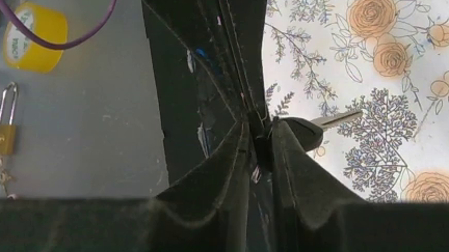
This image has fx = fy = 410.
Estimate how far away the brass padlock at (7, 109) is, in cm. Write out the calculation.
True size: about 11.7 cm
Edge pixels: (0, 156), (12, 82)
Size in pixels = sqrt((12 - 0)^2 + (156 - 82)^2) = 75 px
Distance from the camera = focal length * true size / size in pixels = 410 * 11.7 / 75 = 64.0 cm
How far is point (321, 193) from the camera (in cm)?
8.2
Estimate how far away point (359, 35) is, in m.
0.328
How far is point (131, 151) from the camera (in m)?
0.455
